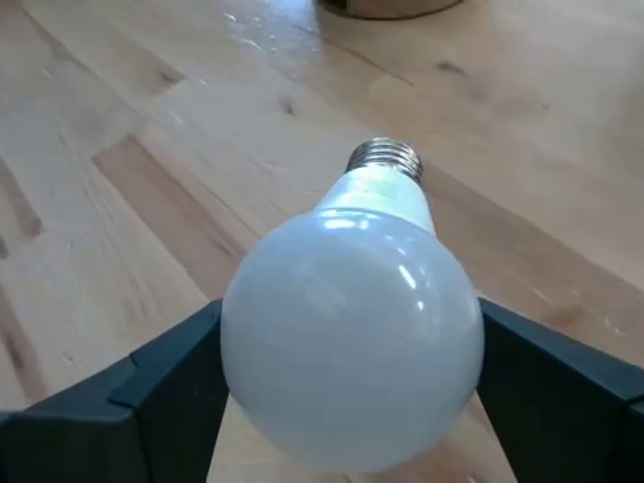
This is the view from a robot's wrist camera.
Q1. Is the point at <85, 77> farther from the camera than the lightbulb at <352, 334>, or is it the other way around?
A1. The point at <85, 77>.

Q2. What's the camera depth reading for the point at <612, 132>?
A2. 22.5 centimetres.

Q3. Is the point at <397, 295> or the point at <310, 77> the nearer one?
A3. The point at <397, 295>.

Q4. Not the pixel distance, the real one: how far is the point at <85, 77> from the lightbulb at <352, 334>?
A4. 34.3 centimetres.

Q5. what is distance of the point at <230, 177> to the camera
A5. 24.4 centimetres.

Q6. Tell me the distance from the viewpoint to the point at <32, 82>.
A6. 33.5 centimetres.

